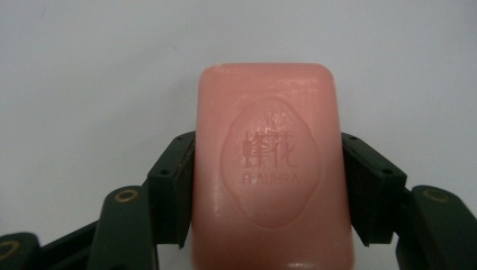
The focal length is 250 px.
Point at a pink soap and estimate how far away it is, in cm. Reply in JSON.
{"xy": [270, 215], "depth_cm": 7.1}
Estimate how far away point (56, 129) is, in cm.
11.9
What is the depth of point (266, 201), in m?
0.071
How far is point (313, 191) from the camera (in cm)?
7.3
